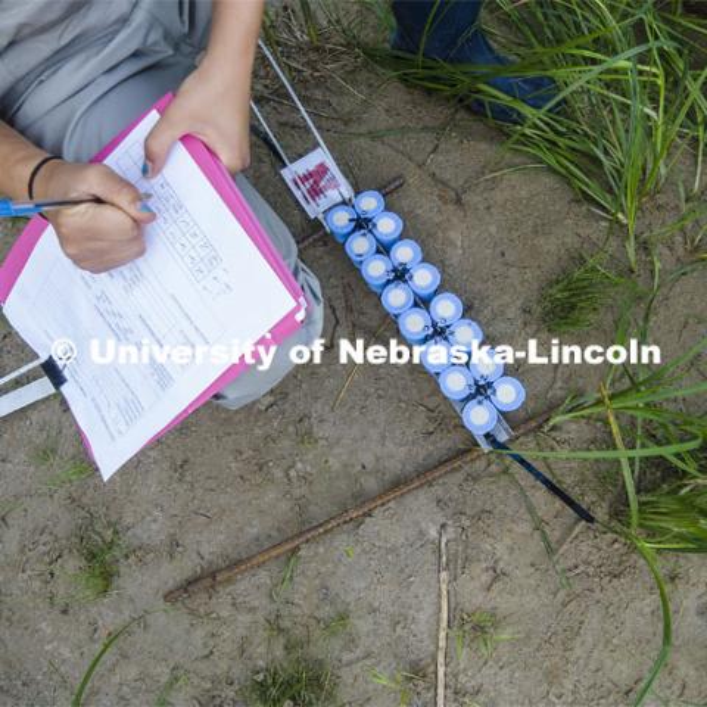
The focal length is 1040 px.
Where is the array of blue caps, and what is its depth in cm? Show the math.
Pixel: (426, 310)
Endpoints: (343, 203), (497, 421)
Apparent span = sqrt((497 - 343)**2 + (421 - 203)**2) = 267 px
True span ~ 32.3 cm
Distance from the camera = focal length * true span / apparent span = 1040 * 32.3 / 267 = 125.8 cm
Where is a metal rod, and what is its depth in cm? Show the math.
Pixel: (338, 520)
Endpoints: (167, 600), (553, 411)
Apparent span = sqrt((553 - 167)**2 + (600 - 411)**2) = 430 px
True span ~ 53.3 cm
Distance from the camera = focal length * true span / apparent span = 1040 * 53.3 / 430 = 128.9 cm
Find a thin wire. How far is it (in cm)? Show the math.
Pixel: (295, 99)
Endpoints: (259, 40), (333, 161)
Apparent span = sqrt((333 - 259)**2 + (161 - 40)**2) = 142 px
True span ~ 17.7 cm
Distance from the camera = focal length * true span / apparent span = 1040 * 17.7 / 142 = 129.6 cm
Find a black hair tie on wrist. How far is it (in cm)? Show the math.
Pixel: (36, 173)
Endpoints: (27, 192), (49, 155)
Apparent span = sqrt((49 - 27)**2 + (192 - 155)**2) = 43 px
True span ~ 4.4 cm
Distance from the camera = focal length * true span / apparent span = 1040 * 4.4 / 43 = 106.4 cm
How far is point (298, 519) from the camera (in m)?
1.325
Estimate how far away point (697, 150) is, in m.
1.353
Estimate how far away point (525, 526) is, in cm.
130.2
